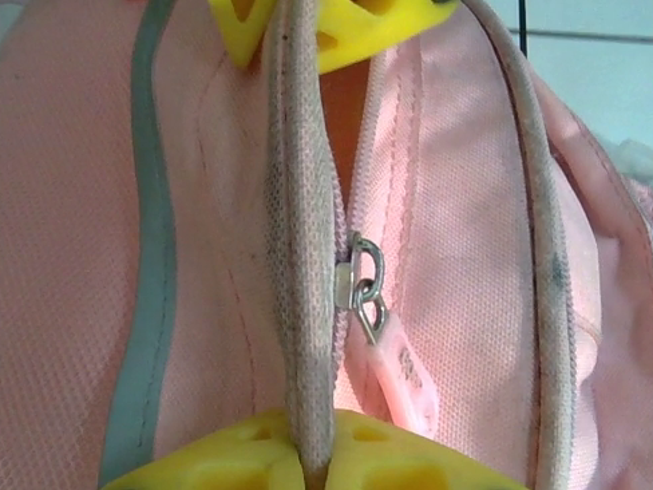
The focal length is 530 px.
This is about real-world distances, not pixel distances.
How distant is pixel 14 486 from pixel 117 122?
8.3 cm

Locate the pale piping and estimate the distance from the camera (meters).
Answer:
[297, 257], 0.075 meters

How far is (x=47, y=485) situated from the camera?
0.319 feet

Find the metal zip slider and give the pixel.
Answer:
[363, 287]

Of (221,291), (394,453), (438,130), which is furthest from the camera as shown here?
(438,130)

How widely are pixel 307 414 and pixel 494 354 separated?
5.3cm

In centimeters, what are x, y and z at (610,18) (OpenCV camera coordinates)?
(17.1, -13.6, 32.6)

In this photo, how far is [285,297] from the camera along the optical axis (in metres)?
0.08

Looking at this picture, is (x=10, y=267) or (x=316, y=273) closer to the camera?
(x=316, y=273)

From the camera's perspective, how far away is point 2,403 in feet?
0.34

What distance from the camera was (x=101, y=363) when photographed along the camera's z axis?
10.4cm

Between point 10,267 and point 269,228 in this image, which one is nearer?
point 269,228

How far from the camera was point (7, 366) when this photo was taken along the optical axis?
10.7 cm

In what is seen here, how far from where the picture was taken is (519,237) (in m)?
0.12

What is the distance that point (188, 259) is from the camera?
0.11 metres

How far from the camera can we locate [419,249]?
11.8cm

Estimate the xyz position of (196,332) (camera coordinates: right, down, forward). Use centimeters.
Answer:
(-2.6, 1.8, 10.5)

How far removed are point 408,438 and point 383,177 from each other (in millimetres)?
60

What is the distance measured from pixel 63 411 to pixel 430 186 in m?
0.09
